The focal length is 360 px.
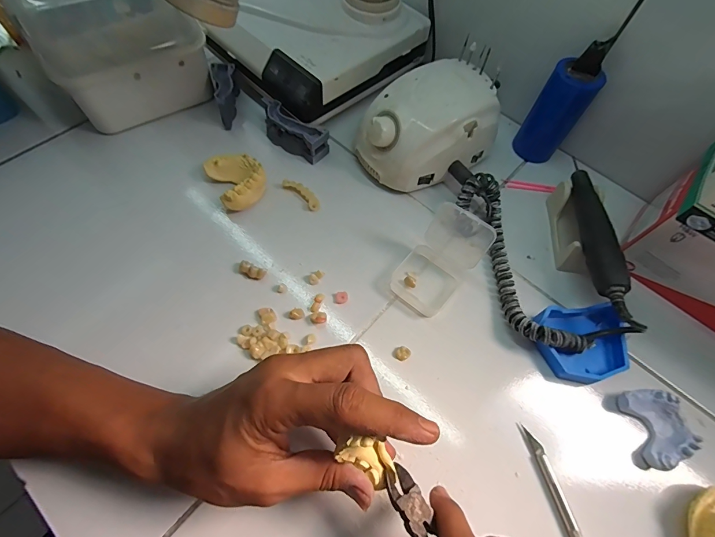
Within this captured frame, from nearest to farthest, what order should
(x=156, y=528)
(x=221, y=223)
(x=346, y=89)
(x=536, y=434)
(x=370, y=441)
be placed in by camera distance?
1. (x=370, y=441)
2. (x=156, y=528)
3. (x=536, y=434)
4. (x=221, y=223)
5. (x=346, y=89)

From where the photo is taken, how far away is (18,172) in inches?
15.79

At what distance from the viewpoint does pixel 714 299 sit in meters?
0.323

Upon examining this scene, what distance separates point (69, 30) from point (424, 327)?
440 millimetres

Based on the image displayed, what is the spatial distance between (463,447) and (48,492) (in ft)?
1.006

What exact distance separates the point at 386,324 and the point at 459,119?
216 mm

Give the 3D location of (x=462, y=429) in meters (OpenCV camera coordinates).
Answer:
(0.086, 0.131, 0.296)

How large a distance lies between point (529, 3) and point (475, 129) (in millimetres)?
162

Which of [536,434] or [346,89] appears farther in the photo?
[346,89]

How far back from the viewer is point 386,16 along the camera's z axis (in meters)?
0.420

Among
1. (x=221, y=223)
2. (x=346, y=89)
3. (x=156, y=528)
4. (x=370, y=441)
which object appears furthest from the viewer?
(x=346, y=89)

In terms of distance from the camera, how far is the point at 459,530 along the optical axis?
207mm

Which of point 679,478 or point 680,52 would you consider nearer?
point 679,478

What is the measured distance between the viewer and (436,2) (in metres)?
0.417

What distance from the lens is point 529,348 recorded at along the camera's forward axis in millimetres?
331

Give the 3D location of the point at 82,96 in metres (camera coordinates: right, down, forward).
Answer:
(-0.279, -0.174, 0.369)

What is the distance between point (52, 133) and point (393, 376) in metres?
0.460

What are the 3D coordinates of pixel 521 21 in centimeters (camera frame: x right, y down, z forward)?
(18.5, -27.8, 41.0)

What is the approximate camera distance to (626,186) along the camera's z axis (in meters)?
0.455

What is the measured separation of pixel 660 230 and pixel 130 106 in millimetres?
549

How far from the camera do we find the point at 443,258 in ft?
1.219

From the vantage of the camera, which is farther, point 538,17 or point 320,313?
point 538,17

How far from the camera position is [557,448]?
0.293 metres
